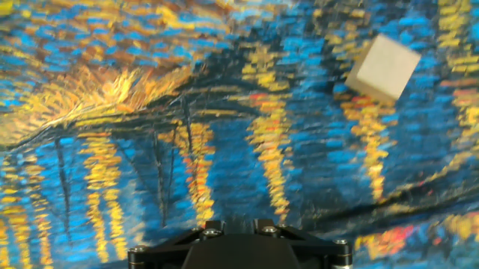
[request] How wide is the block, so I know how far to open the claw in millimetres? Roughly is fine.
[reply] About 65 mm
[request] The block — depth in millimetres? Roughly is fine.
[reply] About 421 mm
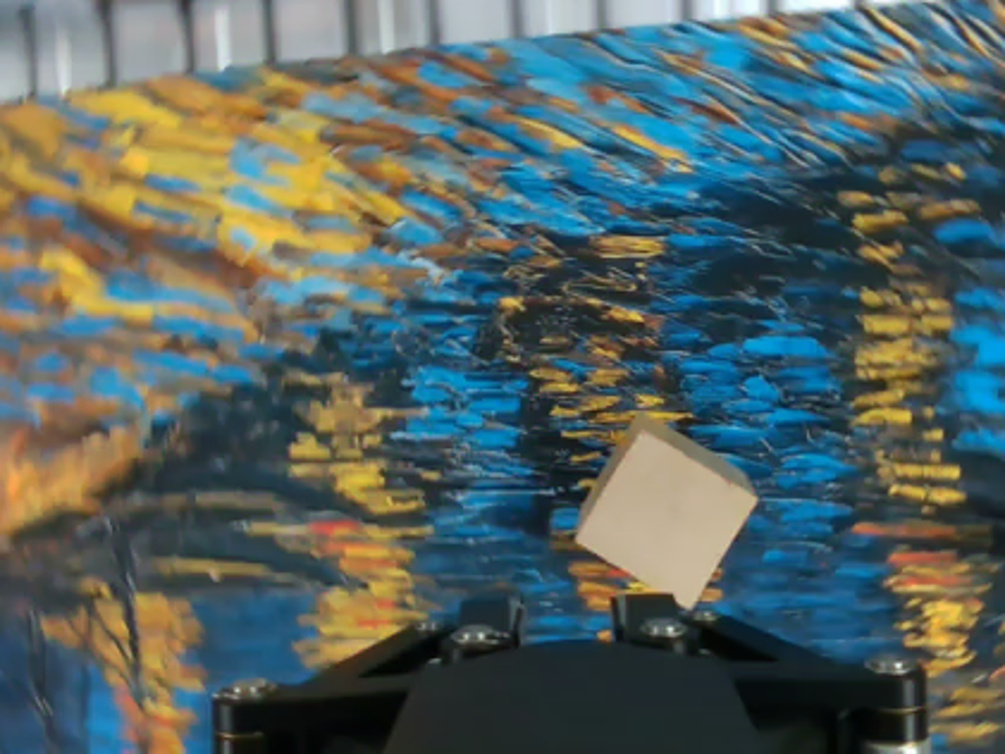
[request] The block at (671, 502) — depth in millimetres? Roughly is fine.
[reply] About 458 mm
